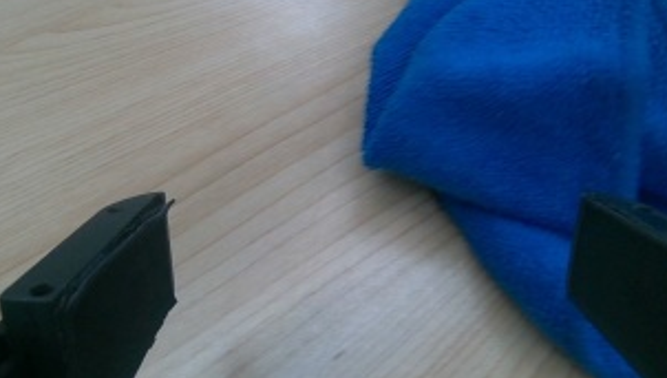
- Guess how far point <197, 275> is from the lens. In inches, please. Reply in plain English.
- The camera sees point <197, 275> at a depth of 5.8 in.
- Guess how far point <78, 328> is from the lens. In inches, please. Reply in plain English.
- The camera sees point <78, 328> at a depth of 2.5 in.
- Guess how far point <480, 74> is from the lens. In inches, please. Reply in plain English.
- The camera sees point <480, 74> at a depth of 5.2 in.
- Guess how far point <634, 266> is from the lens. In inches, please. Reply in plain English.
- The camera sees point <634, 266> at a depth of 3.0 in.
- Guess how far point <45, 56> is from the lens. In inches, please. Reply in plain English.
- The camera sees point <45, 56> at a depth of 7.8 in.
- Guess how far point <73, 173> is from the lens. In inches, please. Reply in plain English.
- The camera sees point <73, 173> at a depth of 6.5 in.
